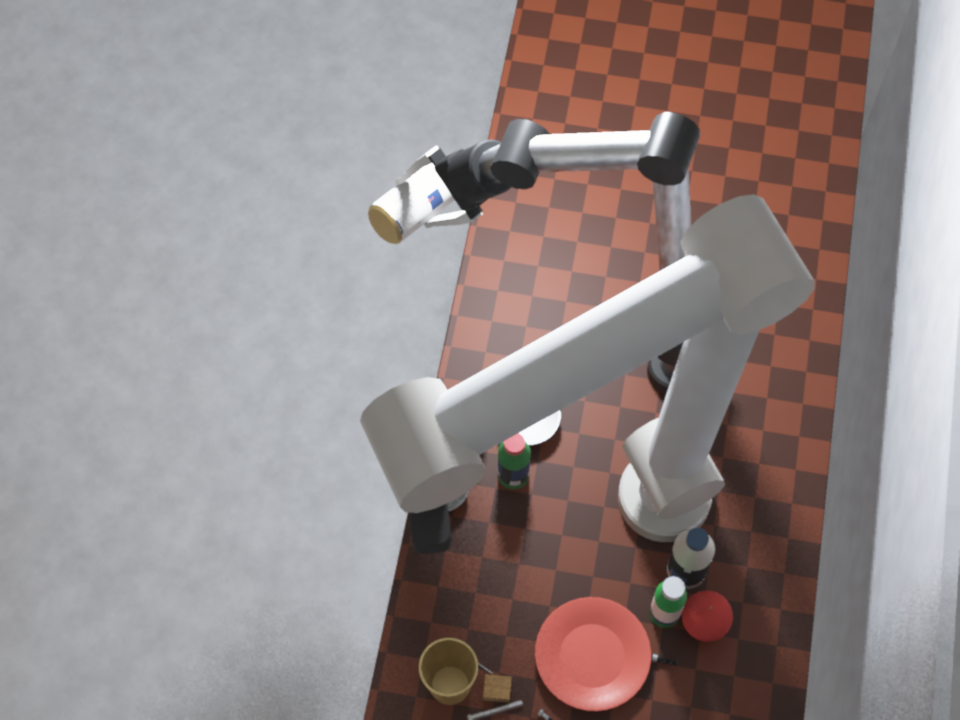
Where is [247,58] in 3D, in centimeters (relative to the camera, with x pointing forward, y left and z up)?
(375.0, 54.1, 70.2)

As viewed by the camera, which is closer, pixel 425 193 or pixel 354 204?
pixel 425 193

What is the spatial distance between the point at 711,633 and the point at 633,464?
25.7 cm

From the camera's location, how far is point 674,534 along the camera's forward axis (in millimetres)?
2316

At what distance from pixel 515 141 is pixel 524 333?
0.557 m

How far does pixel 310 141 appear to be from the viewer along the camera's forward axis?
3651mm

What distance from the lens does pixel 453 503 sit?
7.755ft

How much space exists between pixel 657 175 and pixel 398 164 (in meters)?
1.751

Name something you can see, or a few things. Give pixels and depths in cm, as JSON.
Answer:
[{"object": "cup", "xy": [448, 670], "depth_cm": 226.3}, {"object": "bottle", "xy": [668, 602], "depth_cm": 220.2}]

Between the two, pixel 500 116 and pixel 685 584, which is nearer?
pixel 685 584

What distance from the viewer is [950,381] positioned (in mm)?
2123

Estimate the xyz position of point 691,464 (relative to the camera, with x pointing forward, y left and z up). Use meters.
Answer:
(2.149, -0.282, -0.139)

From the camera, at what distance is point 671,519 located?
2323 mm

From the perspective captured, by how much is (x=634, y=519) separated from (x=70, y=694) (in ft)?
4.443

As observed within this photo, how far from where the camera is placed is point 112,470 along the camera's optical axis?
10.875 feet

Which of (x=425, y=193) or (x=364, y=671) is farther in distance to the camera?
(x=364, y=671)

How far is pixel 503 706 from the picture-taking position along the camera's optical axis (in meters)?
2.237

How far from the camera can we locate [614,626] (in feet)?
7.496
